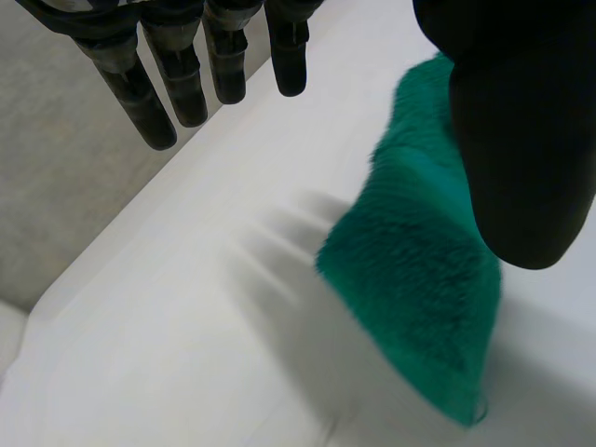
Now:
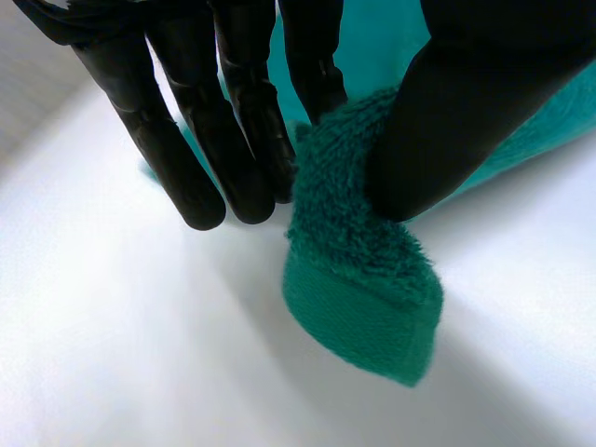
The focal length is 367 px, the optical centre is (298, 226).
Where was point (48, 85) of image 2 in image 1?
[96, 188]
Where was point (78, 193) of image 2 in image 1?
[109, 287]
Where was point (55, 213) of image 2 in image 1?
[85, 311]
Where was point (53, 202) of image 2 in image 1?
[86, 299]
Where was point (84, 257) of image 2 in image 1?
[104, 358]
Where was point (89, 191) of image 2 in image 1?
[119, 285]
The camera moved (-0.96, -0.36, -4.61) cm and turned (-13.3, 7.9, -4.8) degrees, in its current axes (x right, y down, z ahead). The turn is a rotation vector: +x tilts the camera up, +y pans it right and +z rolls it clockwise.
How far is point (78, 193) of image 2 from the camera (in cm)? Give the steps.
Same point in image 1: (109, 287)
Lens distortion: small
Without the rotation = (109, 287) rotated by (13.3, -7.9, 4.8) degrees = (40, 183)
Parallax in x = 40 - 78 = -38 px
Pixels from centre = 40 - 298 = -258 px
Depth = (focal length · move right - pixels from centre · move ahead) / parallax = (367 · (-0.96) - (-258) · (-4.61)) / (-38) = (-352.32 - 1189.38) / (-38) = -1541.7 / (-38) = 40.6 cm
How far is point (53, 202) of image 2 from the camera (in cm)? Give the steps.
Same point in image 1: (86, 299)
Lens distortion: small
Without the rotation = (86, 299) rotated by (13.3, -7.9, 4.8) degrees = (14, 194)
Parallax in x = 14 - 53 = -39 px
Pixels from centre = 14 - 298 = -284 px
Depth = (focal length · move right - pixels from centre · move ahead) / parallax = (367 · (-0.96) - (-284) · (-4.61)) / (-39) = (-352.32 - 1309.24) / (-39) = -1661.56 / (-39) = 42.6 cm
